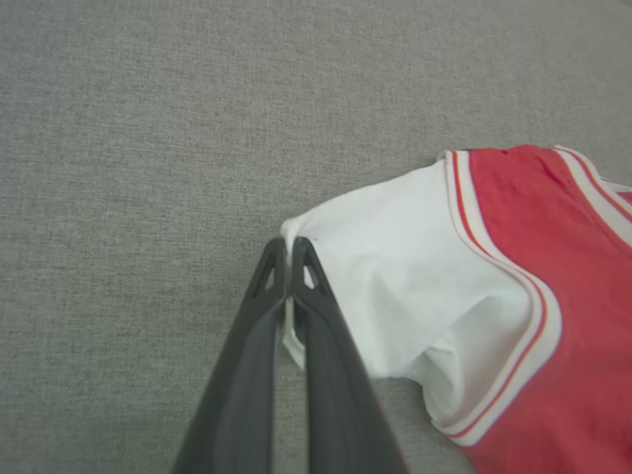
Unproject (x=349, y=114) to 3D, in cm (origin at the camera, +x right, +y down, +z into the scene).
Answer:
(1.7, -6.5, 17.2)

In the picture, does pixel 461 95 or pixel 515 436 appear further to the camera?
pixel 461 95

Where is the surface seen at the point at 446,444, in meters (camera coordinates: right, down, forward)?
(0.060, 0.096, 0.156)

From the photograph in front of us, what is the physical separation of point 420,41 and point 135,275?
21.2cm

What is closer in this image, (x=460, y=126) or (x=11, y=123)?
(x=11, y=123)

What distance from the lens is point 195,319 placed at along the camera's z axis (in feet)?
0.42

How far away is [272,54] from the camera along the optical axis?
0.545ft

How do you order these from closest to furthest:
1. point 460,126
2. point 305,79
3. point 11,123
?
point 11,123
point 305,79
point 460,126

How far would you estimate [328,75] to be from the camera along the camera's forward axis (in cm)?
17.4

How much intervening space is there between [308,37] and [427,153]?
0.09 metres

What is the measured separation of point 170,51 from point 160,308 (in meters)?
0.12

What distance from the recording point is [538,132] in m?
0.22

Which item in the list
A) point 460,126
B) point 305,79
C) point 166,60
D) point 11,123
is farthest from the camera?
point 460,126

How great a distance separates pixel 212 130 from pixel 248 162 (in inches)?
0.89

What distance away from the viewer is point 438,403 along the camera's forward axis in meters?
0.15

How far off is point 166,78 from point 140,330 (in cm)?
11.7

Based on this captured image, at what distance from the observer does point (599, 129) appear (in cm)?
23.9

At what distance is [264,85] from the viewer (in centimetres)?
16.0

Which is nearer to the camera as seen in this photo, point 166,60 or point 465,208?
point 166,60

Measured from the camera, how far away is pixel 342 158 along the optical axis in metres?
0.16

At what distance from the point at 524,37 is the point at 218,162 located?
0.811ft

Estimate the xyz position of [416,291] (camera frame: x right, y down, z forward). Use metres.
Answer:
(0.044, 0.024, 0.149)

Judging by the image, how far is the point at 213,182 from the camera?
14.1 centimetres
